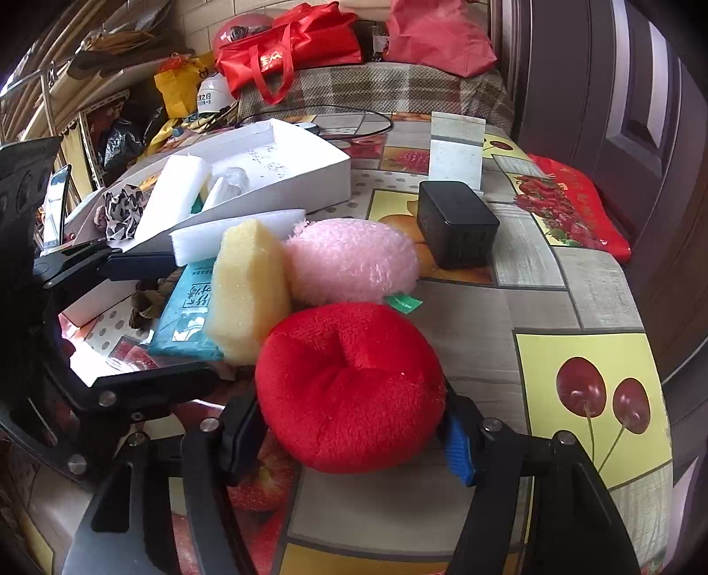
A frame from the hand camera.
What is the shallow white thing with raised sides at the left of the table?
An open cardboard box or lid
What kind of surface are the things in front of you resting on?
A table with a fruit-patterned covering
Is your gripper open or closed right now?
My gripper is open, with its jaws spread apart.
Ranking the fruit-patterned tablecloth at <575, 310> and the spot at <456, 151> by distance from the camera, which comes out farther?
The spot at <456, 151>
